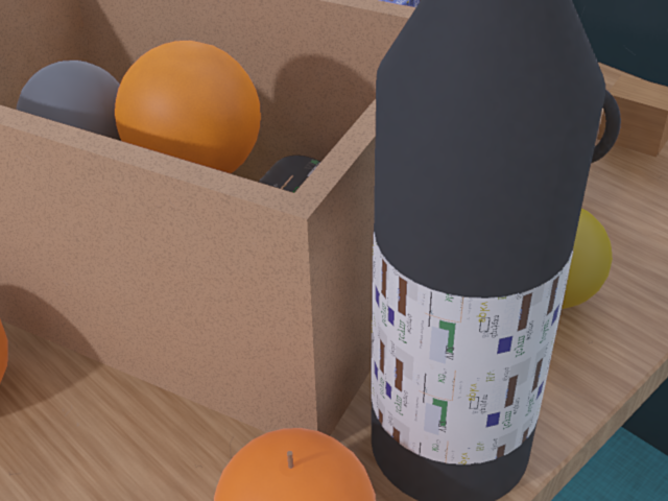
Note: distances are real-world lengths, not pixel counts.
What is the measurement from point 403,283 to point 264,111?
0.270 meters

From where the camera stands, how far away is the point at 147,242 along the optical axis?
458 mm

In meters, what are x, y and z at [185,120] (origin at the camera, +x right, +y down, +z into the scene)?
(-0.078, -0.068, 0.474)

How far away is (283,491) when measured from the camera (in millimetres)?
406

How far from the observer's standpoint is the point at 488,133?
32.5 centimetres

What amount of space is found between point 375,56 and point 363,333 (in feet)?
0.557

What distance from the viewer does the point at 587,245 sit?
545mm

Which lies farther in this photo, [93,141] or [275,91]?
[275,91]

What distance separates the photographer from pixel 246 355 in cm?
47.9

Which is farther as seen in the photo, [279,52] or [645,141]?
[645,141]

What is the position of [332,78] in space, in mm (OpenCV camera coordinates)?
(-1, -110, 581)

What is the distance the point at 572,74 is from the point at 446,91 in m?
0.045

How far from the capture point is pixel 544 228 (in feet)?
1.175

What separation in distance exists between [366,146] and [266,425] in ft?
0.580

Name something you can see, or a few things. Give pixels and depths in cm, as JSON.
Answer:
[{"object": "block", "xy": [643, 114], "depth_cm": 69.2}]

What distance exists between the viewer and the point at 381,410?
465mm

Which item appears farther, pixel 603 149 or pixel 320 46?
pixel 603 149

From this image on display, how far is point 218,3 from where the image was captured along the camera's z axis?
0.585 metres
